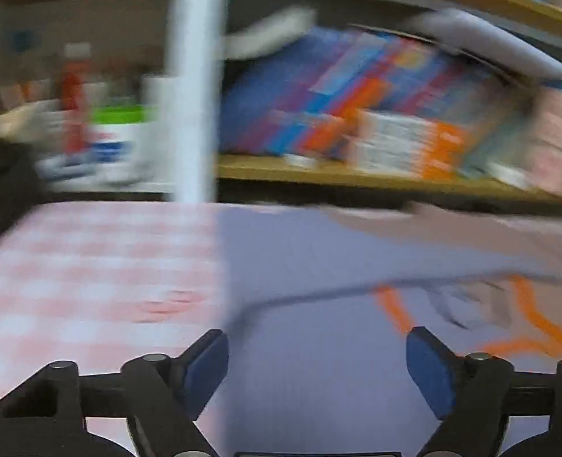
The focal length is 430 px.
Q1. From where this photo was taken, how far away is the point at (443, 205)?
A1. ~61.6 cm

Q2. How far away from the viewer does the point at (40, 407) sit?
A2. ~7.8 cm

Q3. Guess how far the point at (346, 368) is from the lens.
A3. ~24.0 cm

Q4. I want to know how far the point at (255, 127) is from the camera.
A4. ~58.2 cm

